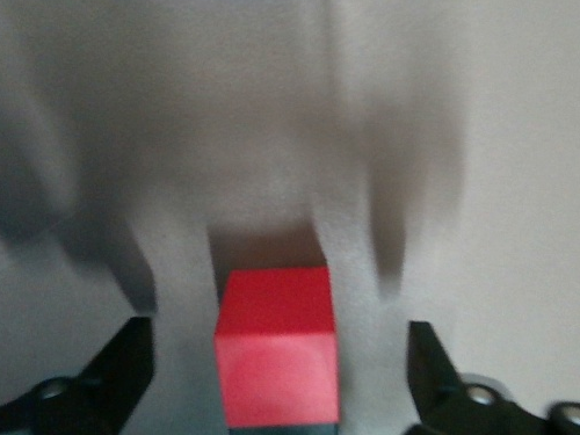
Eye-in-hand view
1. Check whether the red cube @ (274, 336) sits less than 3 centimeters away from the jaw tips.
Nope
